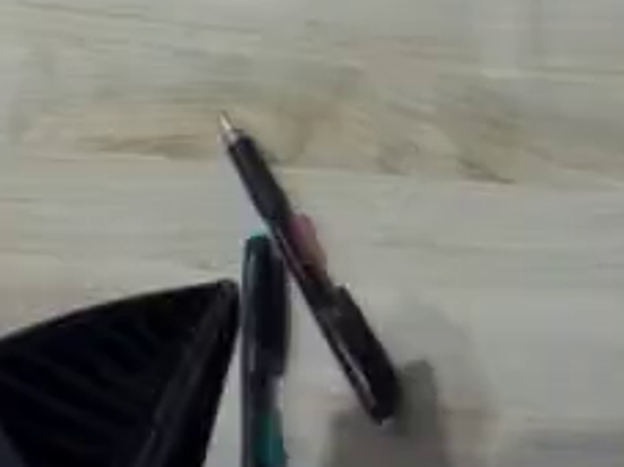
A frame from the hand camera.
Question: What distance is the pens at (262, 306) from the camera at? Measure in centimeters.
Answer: Roughly 39.3 centimeters from the viewpoint.

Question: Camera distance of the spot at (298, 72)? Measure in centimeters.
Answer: Around 42.5 centimeters.

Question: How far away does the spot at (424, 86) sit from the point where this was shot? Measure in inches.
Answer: Maybe 16.4 inches.

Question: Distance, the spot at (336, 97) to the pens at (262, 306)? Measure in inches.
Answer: About 3.7 inches, straight-line.

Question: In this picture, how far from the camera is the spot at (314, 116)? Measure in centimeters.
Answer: Looks like 41.9 centimeters.

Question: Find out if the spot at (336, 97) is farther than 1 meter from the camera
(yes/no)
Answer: No.

